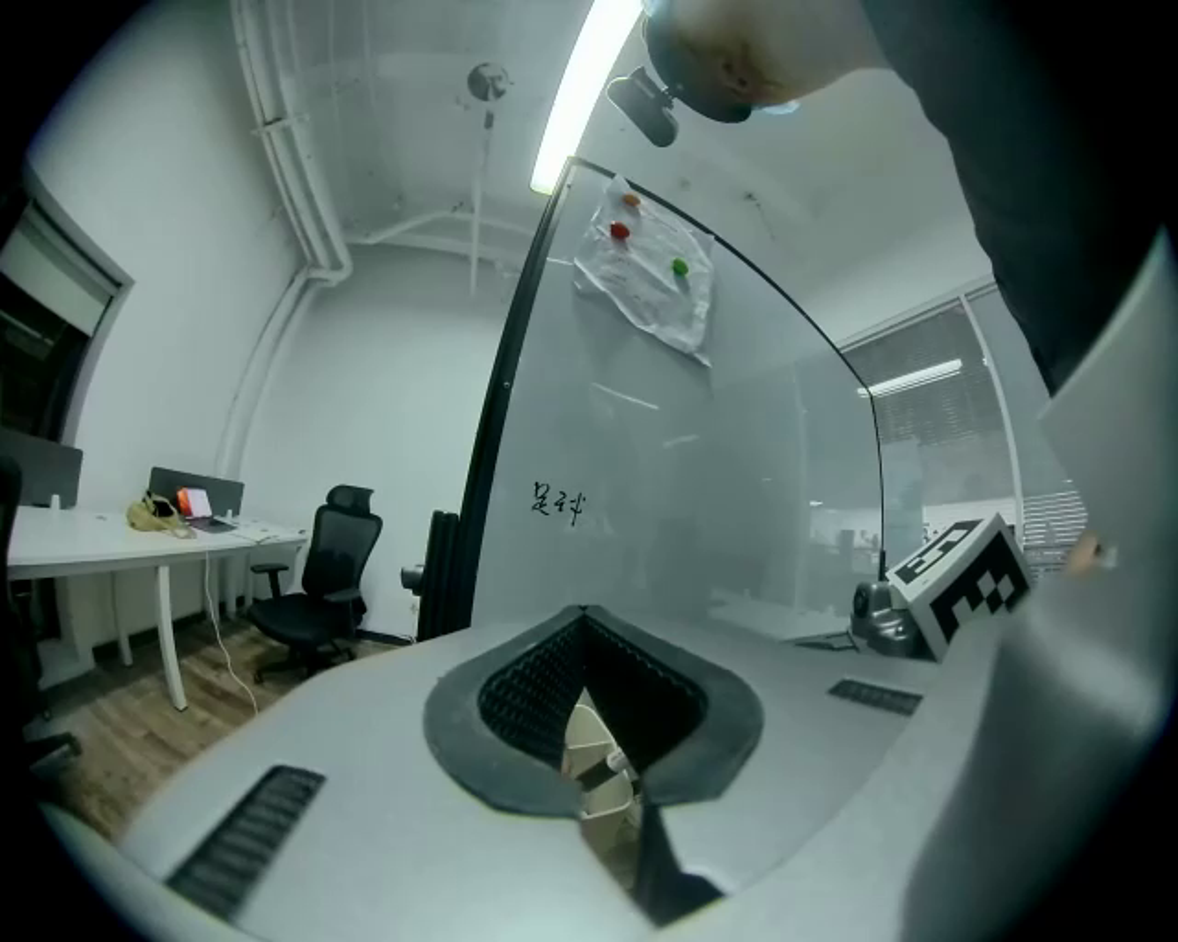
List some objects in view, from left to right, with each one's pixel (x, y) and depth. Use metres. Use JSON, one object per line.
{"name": "whiteboard", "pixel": [635, 477], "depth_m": 0.273}
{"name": "white crumpled paper", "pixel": [661, 278], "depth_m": 0.327}

